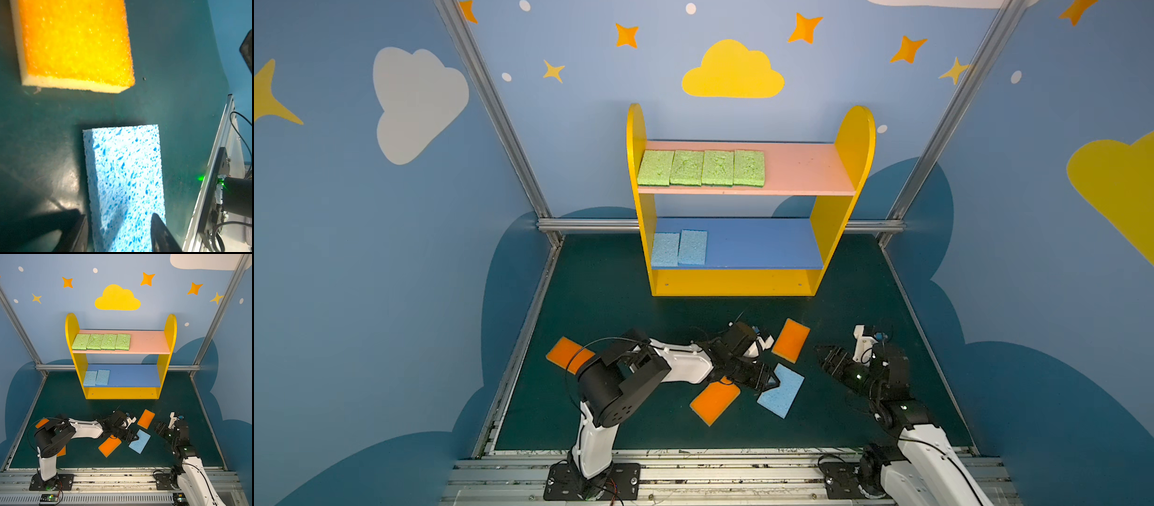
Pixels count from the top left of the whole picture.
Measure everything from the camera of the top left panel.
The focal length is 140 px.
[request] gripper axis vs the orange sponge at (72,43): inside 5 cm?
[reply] No.
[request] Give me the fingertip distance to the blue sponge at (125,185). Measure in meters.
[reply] 0.022 m.
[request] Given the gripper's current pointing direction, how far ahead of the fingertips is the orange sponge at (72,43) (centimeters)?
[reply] 3.0 cm.
